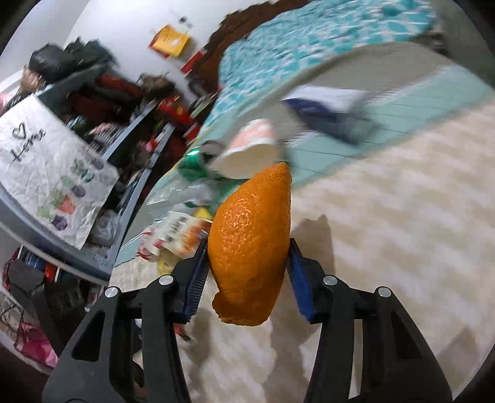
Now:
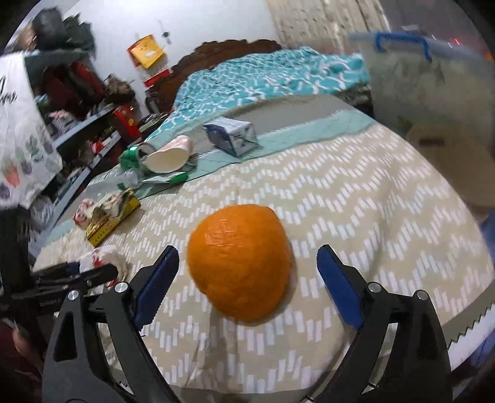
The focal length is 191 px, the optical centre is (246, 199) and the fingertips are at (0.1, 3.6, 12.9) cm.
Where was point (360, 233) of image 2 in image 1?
out of view
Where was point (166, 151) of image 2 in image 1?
[244, 150]
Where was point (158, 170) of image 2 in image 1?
[238, 176]
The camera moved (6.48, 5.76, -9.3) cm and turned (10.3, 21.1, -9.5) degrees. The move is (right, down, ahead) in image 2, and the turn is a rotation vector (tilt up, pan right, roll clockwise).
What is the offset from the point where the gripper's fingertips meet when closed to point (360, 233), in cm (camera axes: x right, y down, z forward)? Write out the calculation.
Match in image 1: out of view, so can't triangulate
Estimated depth ~ 12.9 cm
Right of the camera ~ 8.9 cm
Down from the camera ~ 2.7 cm
Offset = (right, down, depth) - fingertips = (8.9, 2.7, 12.9) - (0.1, 3.6, 12.9) = (8.8, -0.9, 0.0) cm
If I closed now, would that point be between the fingertips? no
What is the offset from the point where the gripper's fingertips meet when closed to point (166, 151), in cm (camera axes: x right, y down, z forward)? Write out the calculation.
Match in image 1: (244, 150)
Lens distortion: too large to triangulate
Estimated depth ~ 30.2 cm
Right of the camera ~ -13.8 cm
Down from the camera ~ -8.2 cm
Offset = (right, down, depth) - fingertips = (-13.8, -8.2, 30.2) - (0.1, 3.6, 12.9) = (-13.9, -11.8, 17.3) cm
If I closed now, would that point be between the fingertips? no
